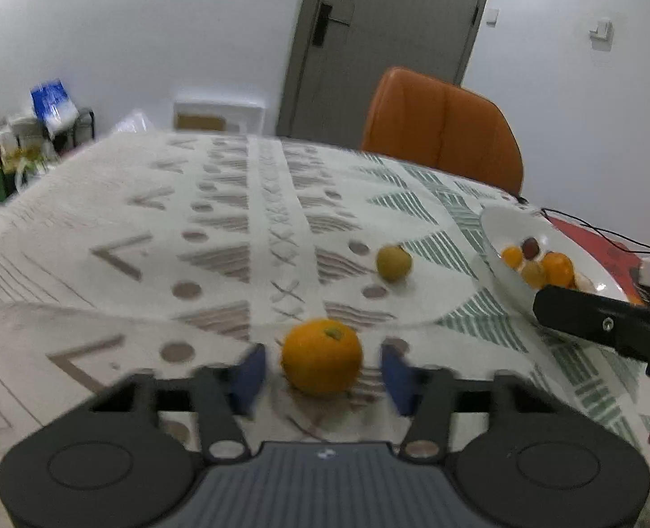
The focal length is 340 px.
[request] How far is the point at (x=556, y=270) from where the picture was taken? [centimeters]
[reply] 25.7 centimeters, roughly.
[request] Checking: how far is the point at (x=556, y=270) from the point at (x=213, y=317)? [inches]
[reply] It comes to 11.4 inches.
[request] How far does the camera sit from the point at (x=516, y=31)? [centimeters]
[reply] 99.8 centimeters or so.
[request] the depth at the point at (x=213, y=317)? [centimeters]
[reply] About 17.7 centimeters.
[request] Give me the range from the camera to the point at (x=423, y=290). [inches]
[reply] About 9.2 inches from the camera.
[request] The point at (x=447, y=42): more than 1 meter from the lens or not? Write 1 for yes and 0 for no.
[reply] 1
